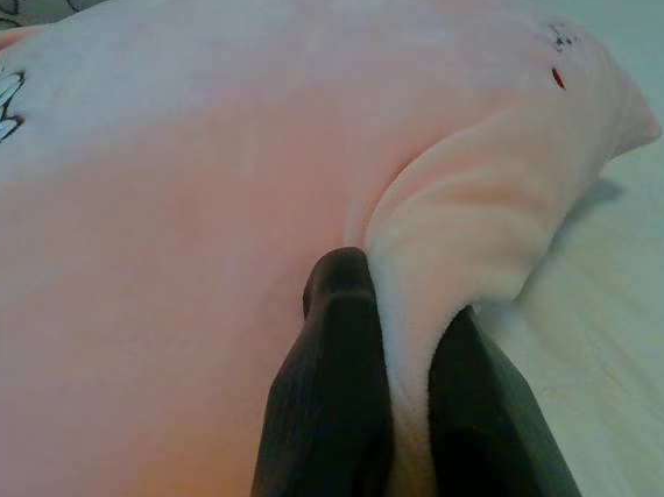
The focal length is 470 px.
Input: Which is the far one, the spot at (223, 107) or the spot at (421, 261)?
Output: The spot at (223, 107).
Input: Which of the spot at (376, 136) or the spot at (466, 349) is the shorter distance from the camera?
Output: The spot at (466, 349).
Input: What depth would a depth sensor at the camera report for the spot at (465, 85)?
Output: 13.3 centimeters.
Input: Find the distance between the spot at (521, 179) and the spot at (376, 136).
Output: 3.8 centimeters.
